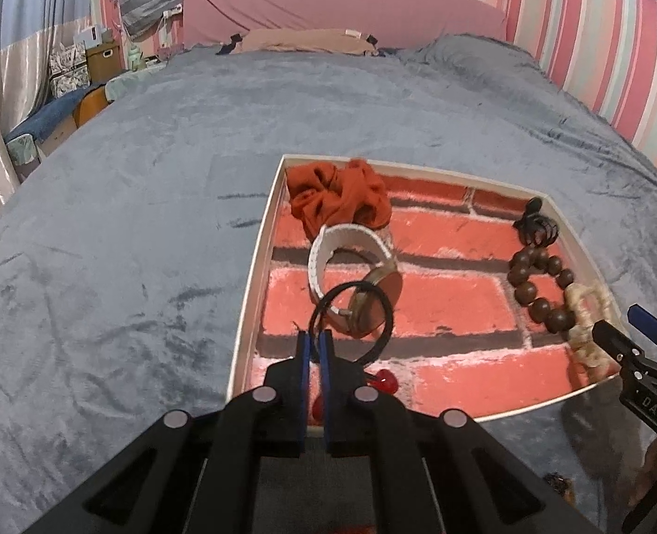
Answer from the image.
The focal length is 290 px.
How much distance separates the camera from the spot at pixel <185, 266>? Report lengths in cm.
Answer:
20.5
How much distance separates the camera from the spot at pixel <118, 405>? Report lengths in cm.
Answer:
12.7
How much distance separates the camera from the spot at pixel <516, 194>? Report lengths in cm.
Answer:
28.5
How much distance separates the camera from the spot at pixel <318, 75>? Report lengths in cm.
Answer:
63.9
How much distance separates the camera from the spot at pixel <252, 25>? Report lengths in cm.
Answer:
111.3
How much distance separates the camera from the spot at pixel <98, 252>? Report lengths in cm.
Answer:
20.2
